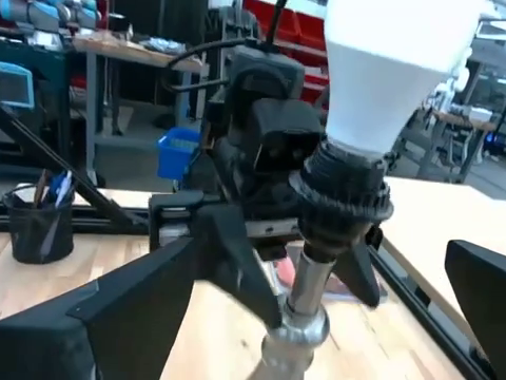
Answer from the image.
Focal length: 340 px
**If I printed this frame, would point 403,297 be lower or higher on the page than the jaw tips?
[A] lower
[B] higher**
A

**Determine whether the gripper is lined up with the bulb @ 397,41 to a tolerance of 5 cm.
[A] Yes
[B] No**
B

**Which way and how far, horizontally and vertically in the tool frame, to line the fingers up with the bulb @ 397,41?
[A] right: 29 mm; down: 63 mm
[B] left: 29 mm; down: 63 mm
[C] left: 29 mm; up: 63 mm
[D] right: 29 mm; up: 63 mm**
D

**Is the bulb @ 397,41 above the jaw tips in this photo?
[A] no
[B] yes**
B

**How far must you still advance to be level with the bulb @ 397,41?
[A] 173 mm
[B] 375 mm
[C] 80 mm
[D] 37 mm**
D

